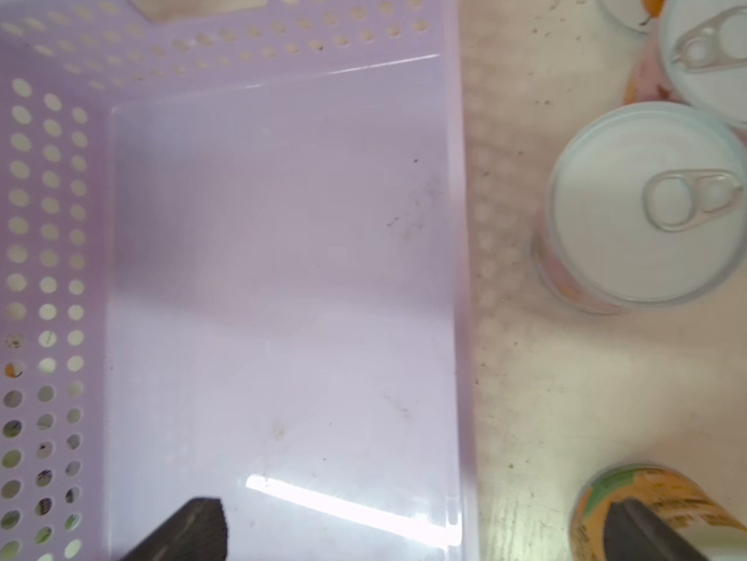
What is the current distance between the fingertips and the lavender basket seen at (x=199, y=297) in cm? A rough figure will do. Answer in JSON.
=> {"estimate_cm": 22}
